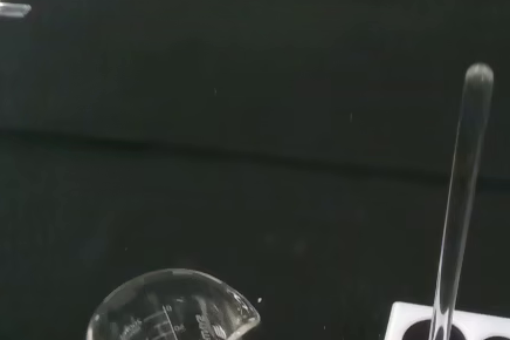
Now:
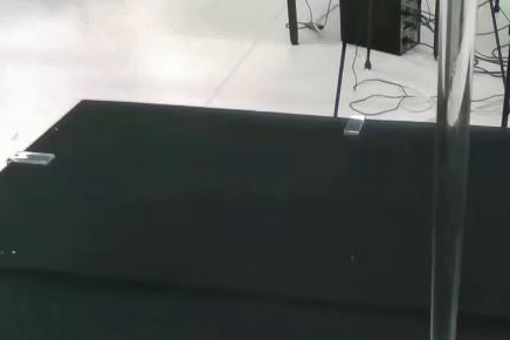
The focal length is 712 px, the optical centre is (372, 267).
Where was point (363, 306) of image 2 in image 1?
[362, 171]
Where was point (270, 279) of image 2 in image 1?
[264, 141]
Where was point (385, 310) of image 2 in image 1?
[385, 174]
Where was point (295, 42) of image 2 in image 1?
out of view
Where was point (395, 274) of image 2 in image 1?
[397, 137]
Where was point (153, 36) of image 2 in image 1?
out of view
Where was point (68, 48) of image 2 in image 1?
out of view
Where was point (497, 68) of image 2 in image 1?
out of view
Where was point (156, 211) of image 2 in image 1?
[140, 67]
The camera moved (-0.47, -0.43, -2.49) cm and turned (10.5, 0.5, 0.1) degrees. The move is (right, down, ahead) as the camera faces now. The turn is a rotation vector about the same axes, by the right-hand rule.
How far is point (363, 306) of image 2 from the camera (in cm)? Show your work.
In image 1: (362, 171)
Lens distortion: small
Without the rotation = (362, 171) rotated by (-10.5, -0.5, -0.1) degrees = (356, 302)
Parallax in x = 356 − 363 = -7 px, too small to triangulate
Depth by eye ≈ 57.6 cm
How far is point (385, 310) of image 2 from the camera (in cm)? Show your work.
In image 1: (385, 174)
Lens distortion: small
Without the rotation = (385, 174) rotated by (-10.5, -0.5, -0.1) degrees = (379, 305)
Parallax in x = 379 − 385 = -6 px, too small to triangulate
Depth by eye ≈ 57.2 cm
